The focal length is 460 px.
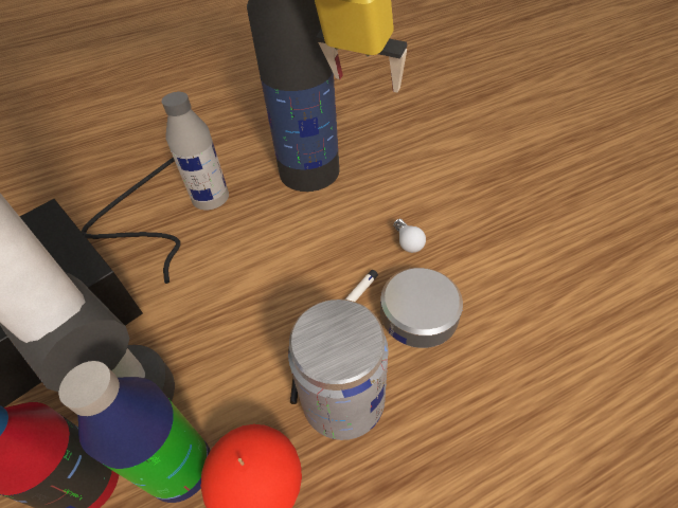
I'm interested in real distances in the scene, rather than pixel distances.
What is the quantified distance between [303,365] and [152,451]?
118 millimetres

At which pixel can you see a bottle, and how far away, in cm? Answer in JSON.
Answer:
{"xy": [136, 431], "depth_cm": 30.1}

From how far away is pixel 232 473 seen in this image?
34.2 cm

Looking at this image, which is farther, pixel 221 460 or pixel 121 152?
pixel 121 152

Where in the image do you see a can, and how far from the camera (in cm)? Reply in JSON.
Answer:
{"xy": [421, 307], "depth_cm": 47.1}

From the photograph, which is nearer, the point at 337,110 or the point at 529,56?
the point at 337,110

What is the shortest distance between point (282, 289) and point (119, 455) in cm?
26.5

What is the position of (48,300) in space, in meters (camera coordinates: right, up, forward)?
(-0.194, -0.031, 0.306)

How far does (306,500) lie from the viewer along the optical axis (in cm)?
39.5

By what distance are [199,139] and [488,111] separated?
461mm

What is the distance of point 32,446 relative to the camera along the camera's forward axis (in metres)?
0.317

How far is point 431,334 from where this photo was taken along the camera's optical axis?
1.494ft

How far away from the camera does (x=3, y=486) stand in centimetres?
31.1

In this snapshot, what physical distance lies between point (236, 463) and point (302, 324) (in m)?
0.114

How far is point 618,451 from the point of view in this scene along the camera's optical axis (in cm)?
40.7

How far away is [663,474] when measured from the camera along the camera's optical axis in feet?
1.290

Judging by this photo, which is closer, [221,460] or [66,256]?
[221,460]

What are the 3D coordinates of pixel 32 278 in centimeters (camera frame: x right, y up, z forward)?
(-19.4, -1.6, 29.1)

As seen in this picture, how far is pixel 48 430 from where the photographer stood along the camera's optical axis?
1.081 feet
